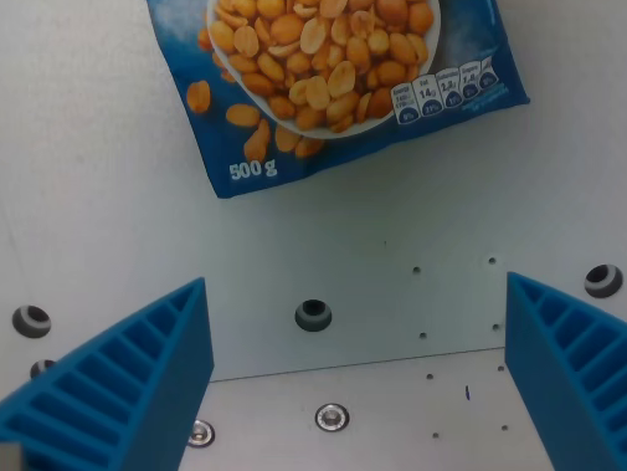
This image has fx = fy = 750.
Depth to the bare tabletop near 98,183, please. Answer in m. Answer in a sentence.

The distance from the camera to the bare tabletop near 98,183 is 0.345 m.

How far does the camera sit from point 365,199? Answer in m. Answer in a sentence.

Point 365,199 sits 0.345 m from the camera.

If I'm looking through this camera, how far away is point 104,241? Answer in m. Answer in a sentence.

Measured from the camera, point 104,241 is 0.357 m away.

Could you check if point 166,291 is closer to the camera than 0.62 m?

yes

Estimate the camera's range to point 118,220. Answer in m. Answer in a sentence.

The distance from the camera to point 118,220 is 0.352 m.

